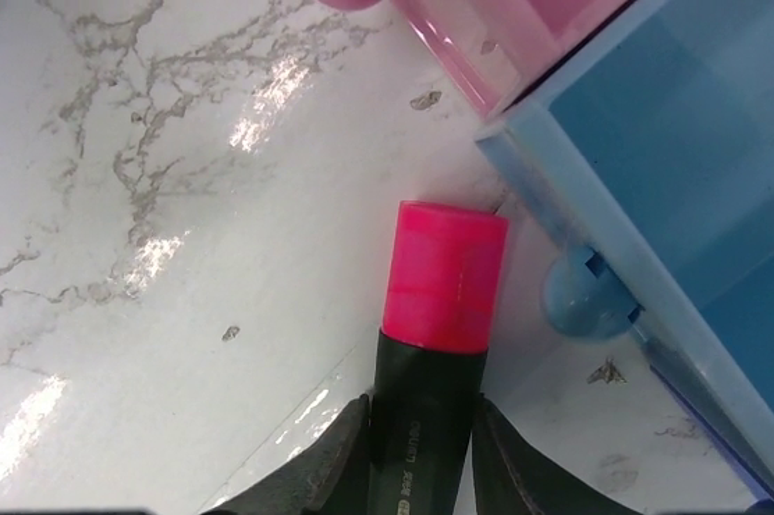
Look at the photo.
distance between the light blue bin at <699, 146> and the pink cap at <448, 247>: 6 cm
